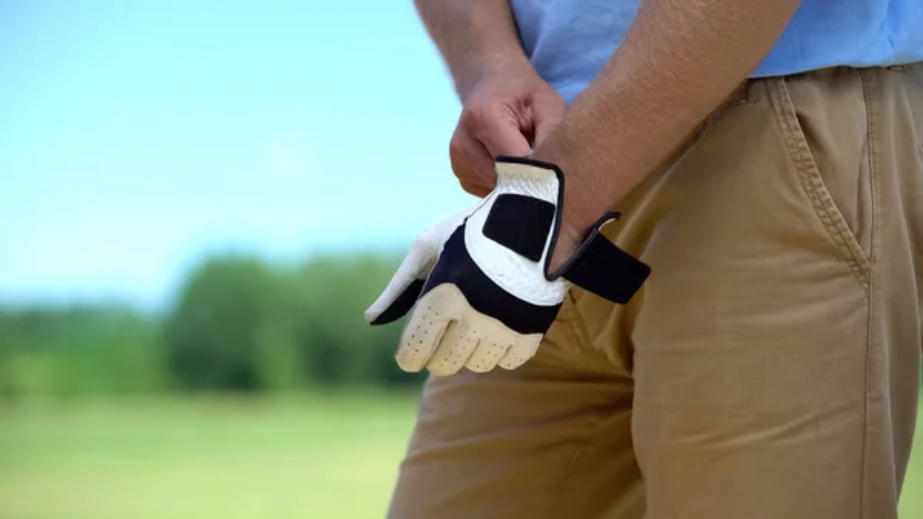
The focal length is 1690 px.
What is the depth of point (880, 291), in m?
1.205
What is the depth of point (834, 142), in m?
1.212
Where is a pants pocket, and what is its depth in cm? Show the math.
Position in the image: (833, 157)
Edges: (808, 76), (866, 287)
Apparent span = √((866 - 808)² + (287 - 76)²) = 219 px
Actual span ≈ 15.7 cm
Depth = focal length · actual span / apparent span = 1690 · 15.7 / 219 = 121.2 cm
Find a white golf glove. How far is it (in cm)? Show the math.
Position in the image: (496, 277)
Edges: (400, 339), (616, 216)
Apparent span = √((616 - 400)² + (339 - 216)²) = 249 px
Actual span ≈ 17.4 cm
Depth = focal length · actual span / apparent span = 1690 · 17.4 / 249 = 118.1 cm
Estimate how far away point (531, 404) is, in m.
1.390
